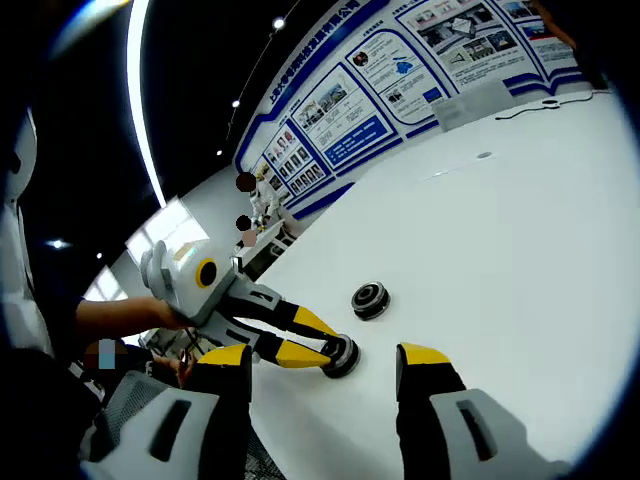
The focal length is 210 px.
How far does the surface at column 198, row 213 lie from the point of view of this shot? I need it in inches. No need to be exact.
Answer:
150in.
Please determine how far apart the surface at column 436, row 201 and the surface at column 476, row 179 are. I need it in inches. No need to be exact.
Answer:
4in.
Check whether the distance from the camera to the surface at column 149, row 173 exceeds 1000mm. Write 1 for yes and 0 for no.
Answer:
1
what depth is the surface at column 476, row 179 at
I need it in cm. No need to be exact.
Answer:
29cm.
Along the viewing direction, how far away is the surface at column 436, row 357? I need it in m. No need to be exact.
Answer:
0.08m.
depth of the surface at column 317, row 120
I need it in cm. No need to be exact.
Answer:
243cm.
